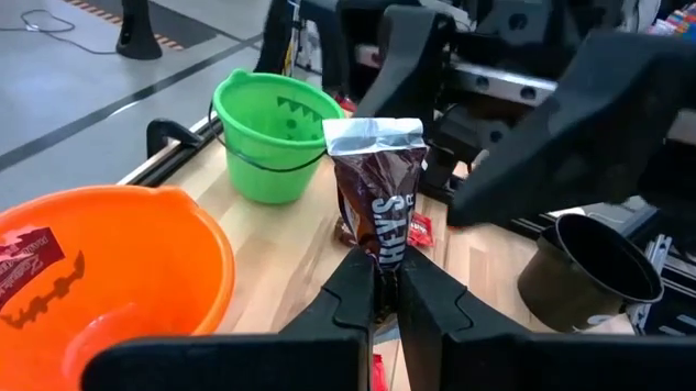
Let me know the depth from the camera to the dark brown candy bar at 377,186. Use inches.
3.3 inches
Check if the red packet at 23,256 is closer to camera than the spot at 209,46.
yes
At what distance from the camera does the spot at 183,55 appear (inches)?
95.8 inches
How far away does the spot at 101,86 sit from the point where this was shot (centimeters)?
194.2 centimeters
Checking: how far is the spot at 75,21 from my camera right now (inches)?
91.5 inches
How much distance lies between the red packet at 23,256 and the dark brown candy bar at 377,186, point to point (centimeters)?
30.0 centimeters
